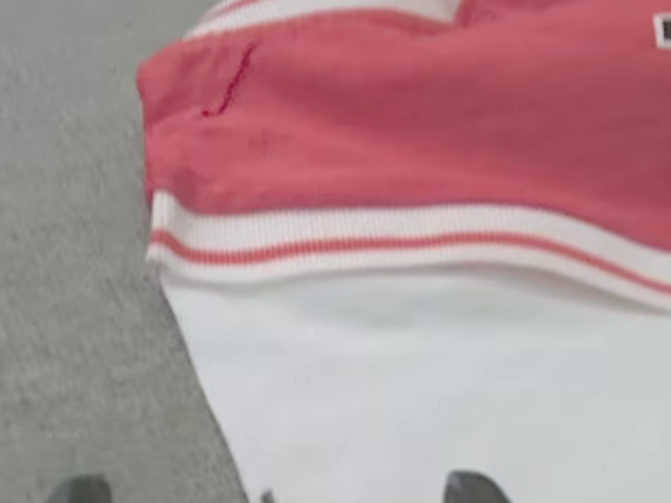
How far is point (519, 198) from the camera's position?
7.11 inches

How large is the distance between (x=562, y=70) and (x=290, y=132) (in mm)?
59

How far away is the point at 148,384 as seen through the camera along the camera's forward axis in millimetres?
146

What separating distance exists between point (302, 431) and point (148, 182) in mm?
73

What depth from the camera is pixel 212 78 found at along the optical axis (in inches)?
7.89

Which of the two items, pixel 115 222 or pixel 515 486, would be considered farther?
pixel 115 222

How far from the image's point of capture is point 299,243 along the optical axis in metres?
0.169

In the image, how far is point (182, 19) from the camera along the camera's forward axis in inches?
11.02

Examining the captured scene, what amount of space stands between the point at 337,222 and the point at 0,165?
82 millimetres

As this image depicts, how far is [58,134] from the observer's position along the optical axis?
0.692ft

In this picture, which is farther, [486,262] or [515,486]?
[486,262]

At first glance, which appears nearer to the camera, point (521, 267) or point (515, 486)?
point (515, 486)

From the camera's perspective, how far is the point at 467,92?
0.193 m

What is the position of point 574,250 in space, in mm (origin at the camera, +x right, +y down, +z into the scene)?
(47, 0, 173)

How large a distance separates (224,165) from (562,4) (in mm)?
160

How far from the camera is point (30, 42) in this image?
0.259 metres

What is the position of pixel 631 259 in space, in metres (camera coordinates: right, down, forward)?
(0.059, 0.002, 0.176)

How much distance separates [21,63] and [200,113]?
0.078 m

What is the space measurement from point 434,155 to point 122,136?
7.6cm

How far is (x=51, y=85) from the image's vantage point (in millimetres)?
234

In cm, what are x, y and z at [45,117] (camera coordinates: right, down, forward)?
(-7.2, -3.3, 21.8)
